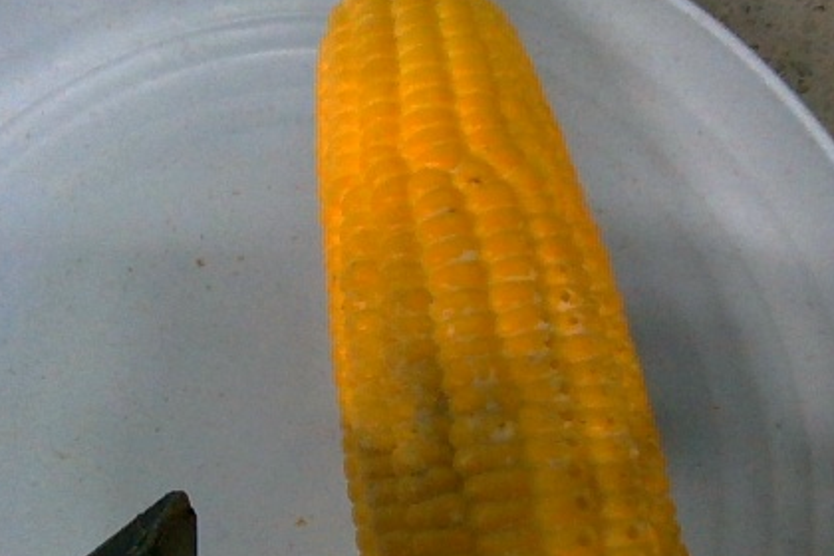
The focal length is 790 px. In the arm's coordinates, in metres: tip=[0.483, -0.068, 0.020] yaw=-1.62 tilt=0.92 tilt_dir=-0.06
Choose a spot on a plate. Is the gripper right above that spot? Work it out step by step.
Plate: pixel (72, 312)
Where the gripper would land: (515, 512)
Error right in the image: about -0.083 m
Error up in the image: about 0.045 m
Image right, in the arm's axes = (cos(yaw), sin(yaw)) = (cos(-1.62), sin(-1.62)) = (-0.049, -0.999)
Image up, in the arm's axes = (-sin(yaw), cos(yaw)) = (0.999, -0.049)
Move = error right * image right + error up * image up = -0.083 * (-0.049, -0.999) + 0.045 * (0.999, -0.049) = (0.049, 0.081) m
Goal = tip + move = (0.483, -0.068) + (0.049, 0.081) = (0.532, 0.013) m
Distance to move = sqrt(0.049^2 + 0.081^2) = 0.095 m
Lined up (within 0.02 m)? 0.095 >= 0.02, so no
